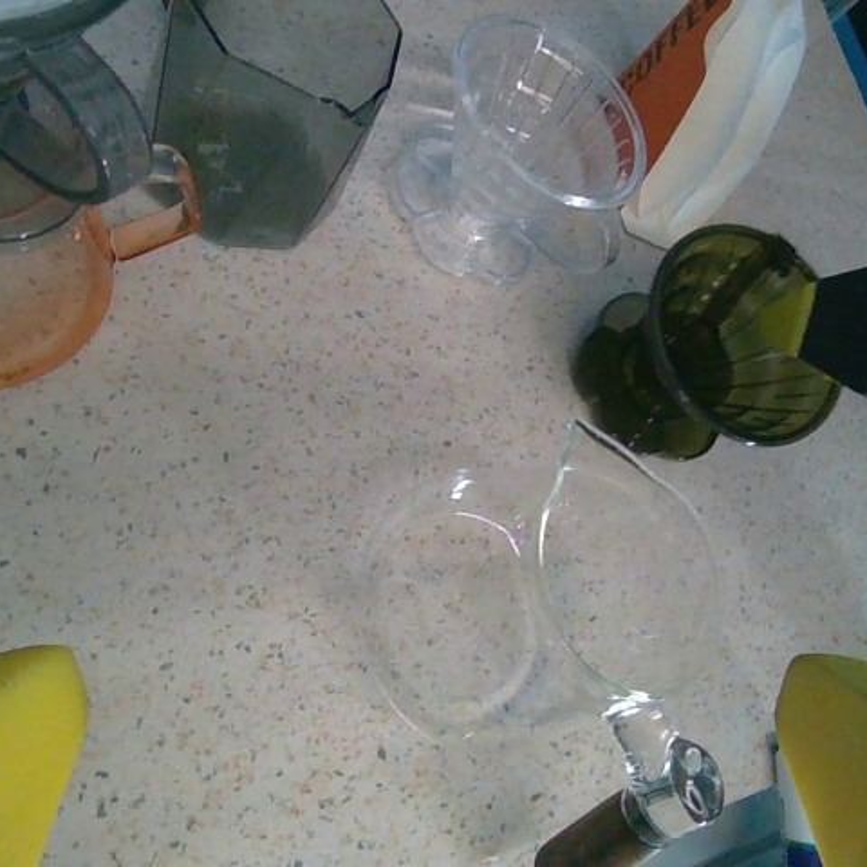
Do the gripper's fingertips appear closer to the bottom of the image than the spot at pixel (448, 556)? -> Yes.
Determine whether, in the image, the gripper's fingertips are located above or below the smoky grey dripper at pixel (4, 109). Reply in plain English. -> In the image, the gripper's fingertips are below the smoky grey dripper at pixel (4, 109).
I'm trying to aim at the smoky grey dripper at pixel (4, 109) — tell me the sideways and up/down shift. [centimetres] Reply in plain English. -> Slide 10.2 cm left and 6.6 cm up.
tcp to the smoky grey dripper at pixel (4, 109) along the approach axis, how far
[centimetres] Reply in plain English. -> Around 11.3 cm forward.
